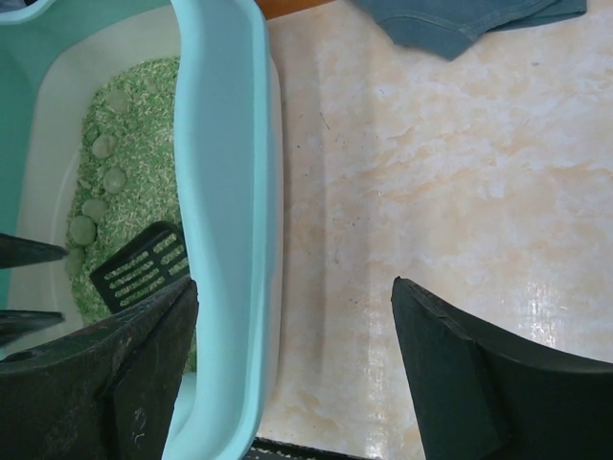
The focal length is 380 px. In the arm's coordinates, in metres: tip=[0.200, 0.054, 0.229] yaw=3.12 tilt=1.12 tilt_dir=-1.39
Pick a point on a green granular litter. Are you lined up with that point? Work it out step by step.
Green granular litter: at (141, 128)
Where the gripper would land if it went straight down: (389, 299)
Error right in the picture ≈ -0.311 m
Error up in the picture ≈ 0.222 m
Picture right, in the arm's axes = (cos(yaw), sin(yaw)) = (cos(3.12), sin(3.12)) = (-1.000, 0.022)
Picture up, in the arm's axes = (-sin(yaw), cos(yaw)) = (-0.022, -1.000)
Move = error right × picture right + error up × picture up = -0.311 × (-1.000, 0.022) + 0.222 × (-0.022, -1.000) = (0.306, -0.229) m
New position = tip + move = (0.200, 0.054) + (0.306, -0.229) = (0.506, -0.175) m
Distance to move = √(0.306² + (-0.229)²) = 0.382 m
Lined up (within 0.02 m)? 0.382 ≥ 0.02, so no
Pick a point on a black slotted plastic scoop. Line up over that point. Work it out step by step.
Black slotted plastic scoop: at (151, 261)
Where the gripper would land if it went straight down: (389, 299)
Error right in the picture ≈ -0.264 m
Error up in the picture ≈ 0.044 m
Picture right, in the arm's axes = (cos(yaw), sin(yaw)) = (cos(3.12), sin(3.12)) = (-1.000, 0.022)
Picture up, in the arm's axes = (-sin(yaw), cos(yaw)) = (-0.022, -1.000)
Move = error right × picture right + error up × picture up = -0.264 × (-1.000, 0.022) + 0.044 × (-0.022, -1.000) = (0.263, -0.050) m
New position = tip + move = (0.200, 0.054) + (0.263, -0.050) = (0.463, 0.004) m
Distance to move = √(0.263² + (-0.050)²) = 0.268 m
Lined up already (within 0.02 m)? 0.268 ≥ 0.02, so no
